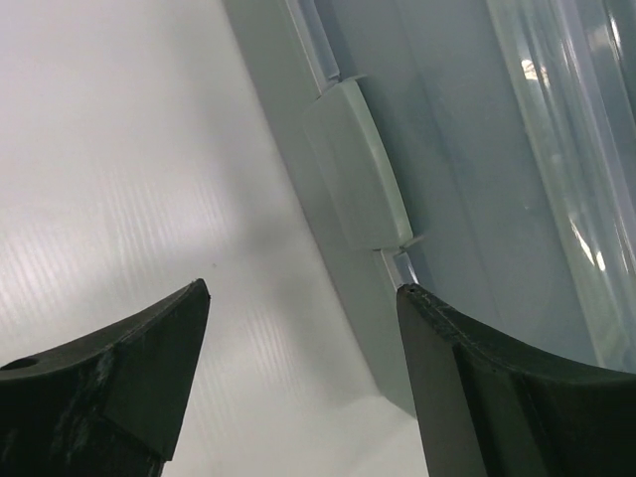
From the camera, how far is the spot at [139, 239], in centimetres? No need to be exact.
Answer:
Looks like 26 centimetres.
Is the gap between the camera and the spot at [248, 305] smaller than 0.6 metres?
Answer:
Yes.
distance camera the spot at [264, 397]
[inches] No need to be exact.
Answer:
Its depth is about 12 inches.
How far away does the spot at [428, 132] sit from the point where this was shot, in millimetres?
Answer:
About 183 millimetres.
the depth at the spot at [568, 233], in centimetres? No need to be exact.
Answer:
That's 16 centimetres.
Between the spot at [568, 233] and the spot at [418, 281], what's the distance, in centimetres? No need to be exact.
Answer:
8 centimetres or so.
